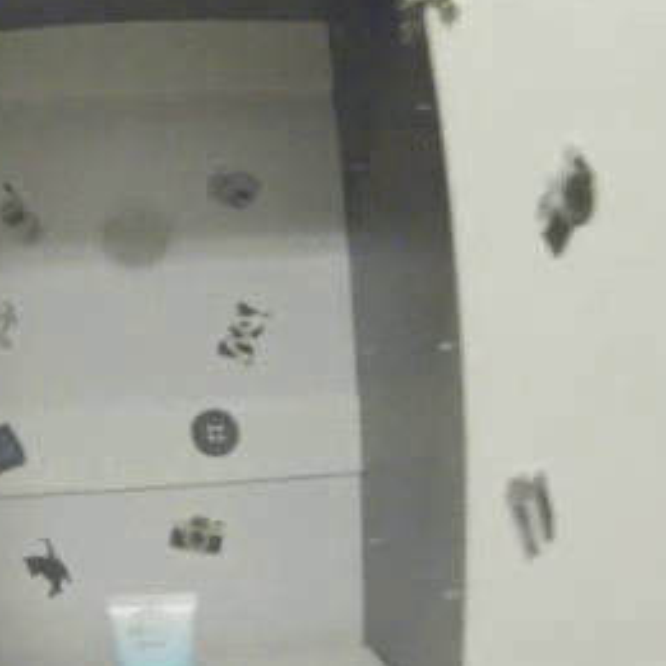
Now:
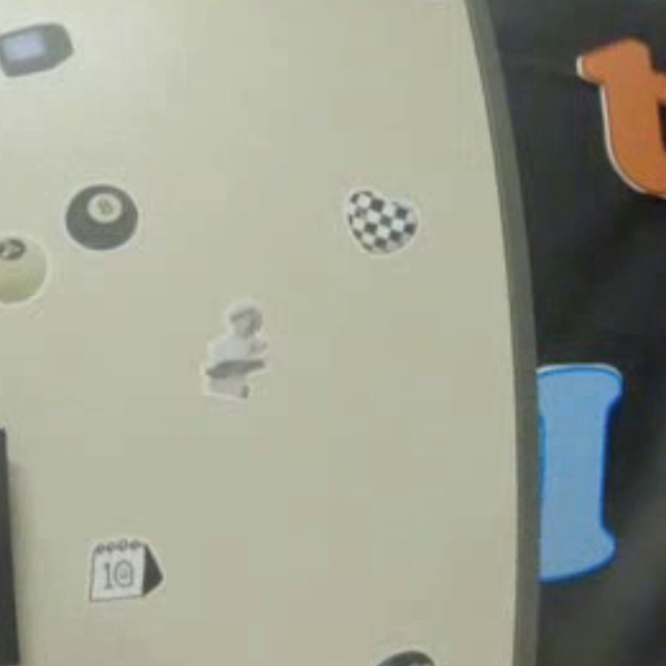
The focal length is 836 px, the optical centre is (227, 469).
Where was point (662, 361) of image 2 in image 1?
out of view
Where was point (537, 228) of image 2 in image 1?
hidden
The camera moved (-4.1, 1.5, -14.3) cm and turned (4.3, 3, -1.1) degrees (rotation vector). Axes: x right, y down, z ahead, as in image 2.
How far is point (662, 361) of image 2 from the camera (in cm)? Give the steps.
Same point in image 1: out of view, so can't triangulate
Estimated depth ≈ 99.0 cm
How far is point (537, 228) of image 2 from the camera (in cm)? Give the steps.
Same point in image 1: hidden, so can't triangulate
Estimated depth ≈ 94.9 cm
